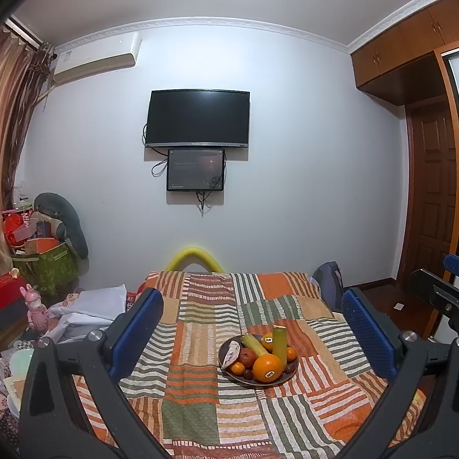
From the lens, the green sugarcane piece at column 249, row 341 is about 500 millimetres away.
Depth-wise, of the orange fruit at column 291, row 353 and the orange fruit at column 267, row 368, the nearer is the orange fruit at column 267, row 368.
